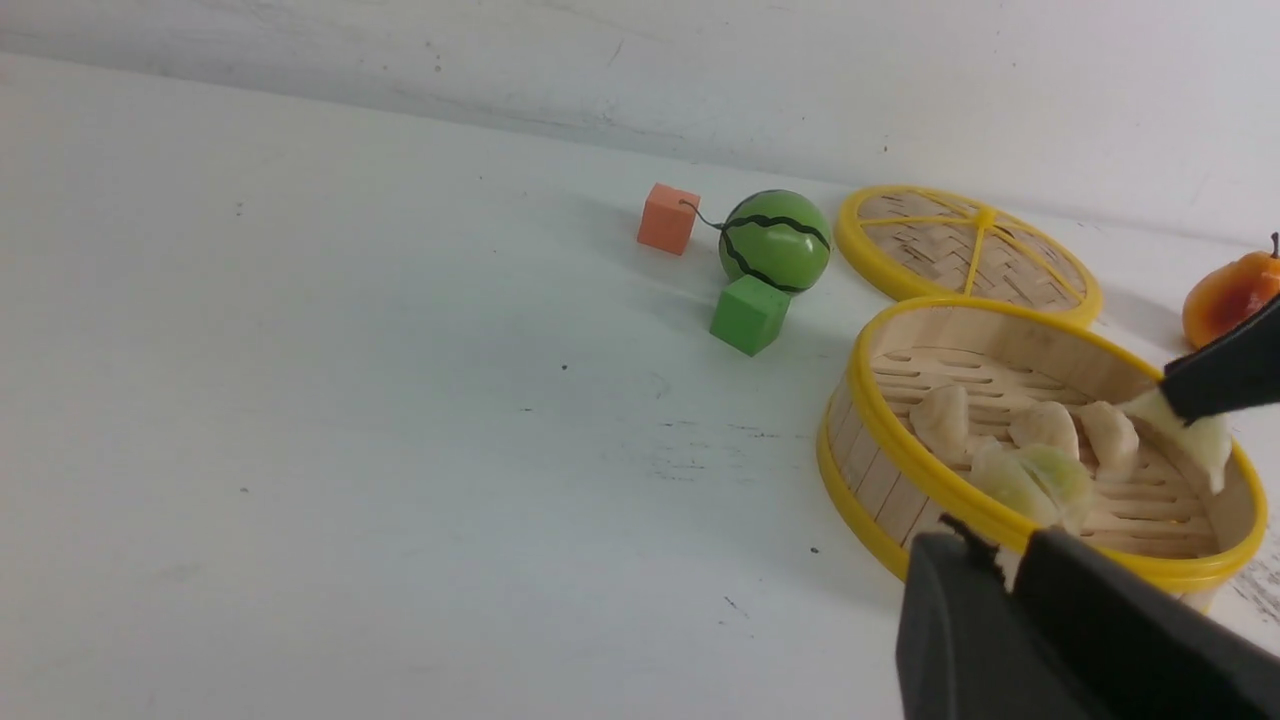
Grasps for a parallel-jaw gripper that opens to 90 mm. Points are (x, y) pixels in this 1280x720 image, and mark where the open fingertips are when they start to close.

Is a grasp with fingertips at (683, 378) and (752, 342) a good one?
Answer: No

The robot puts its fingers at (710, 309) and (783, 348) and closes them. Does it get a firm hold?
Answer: Yes

